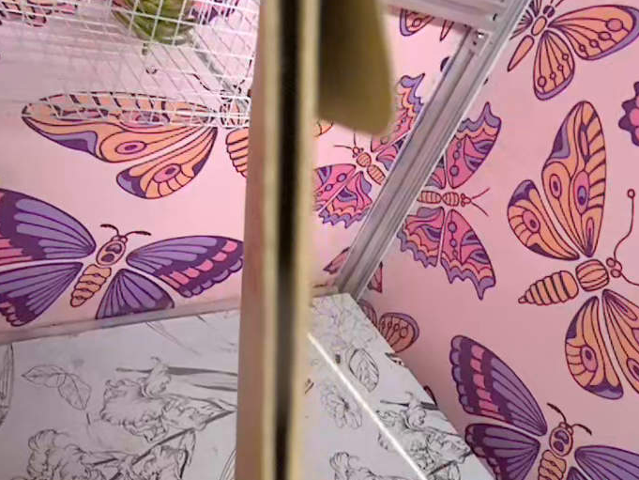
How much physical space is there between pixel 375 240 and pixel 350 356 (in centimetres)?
17.4

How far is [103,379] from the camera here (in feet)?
2.03

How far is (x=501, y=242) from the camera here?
786mm

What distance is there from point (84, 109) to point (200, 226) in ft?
0.68

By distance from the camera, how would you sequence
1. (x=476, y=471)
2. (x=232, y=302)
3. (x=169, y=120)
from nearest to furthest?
(x=169, y=120)
(x=476, y=471)
(x=232, y=302)

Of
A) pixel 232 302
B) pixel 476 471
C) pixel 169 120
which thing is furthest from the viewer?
pixel 232 302

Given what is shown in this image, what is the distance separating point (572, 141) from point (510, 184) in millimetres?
87

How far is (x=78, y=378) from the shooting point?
0.61 meters

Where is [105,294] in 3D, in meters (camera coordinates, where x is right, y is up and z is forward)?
(-0.238, -0.056, 0.683)

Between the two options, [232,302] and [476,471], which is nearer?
[476,471]

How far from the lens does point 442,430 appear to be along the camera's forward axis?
0.78 meters

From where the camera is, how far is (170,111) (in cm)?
59.0

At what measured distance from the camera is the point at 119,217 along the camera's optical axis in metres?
0.63

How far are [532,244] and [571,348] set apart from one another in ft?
0.39

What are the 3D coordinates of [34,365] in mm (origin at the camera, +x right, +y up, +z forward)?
(-277, -113, 595)

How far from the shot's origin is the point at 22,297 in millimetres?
616

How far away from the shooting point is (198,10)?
0.54 m

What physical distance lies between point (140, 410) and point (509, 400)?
0.44 meters

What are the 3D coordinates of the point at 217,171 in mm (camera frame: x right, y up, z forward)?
(-113, 69, 672)

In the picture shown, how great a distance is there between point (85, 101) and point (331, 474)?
0.42 metres

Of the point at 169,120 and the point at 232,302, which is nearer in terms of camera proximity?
the point at 169,120

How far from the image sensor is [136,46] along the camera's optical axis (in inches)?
20.85
